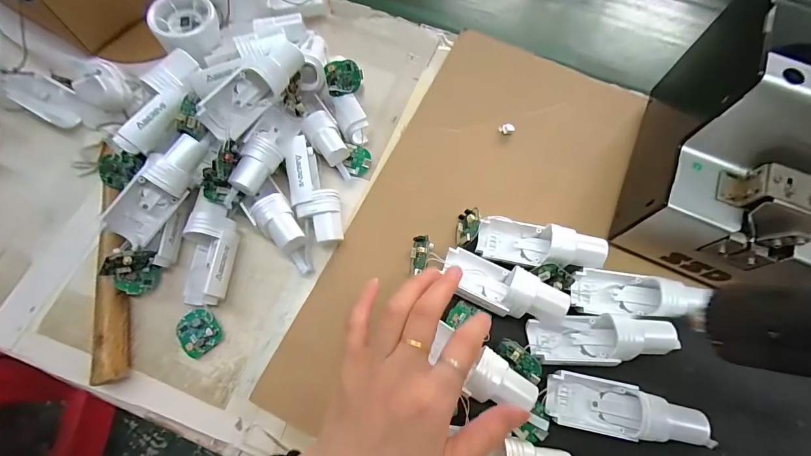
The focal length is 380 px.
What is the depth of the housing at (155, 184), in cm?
28.0
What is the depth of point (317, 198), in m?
0.304
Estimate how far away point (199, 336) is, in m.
0.287
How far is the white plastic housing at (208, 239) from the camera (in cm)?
29.5
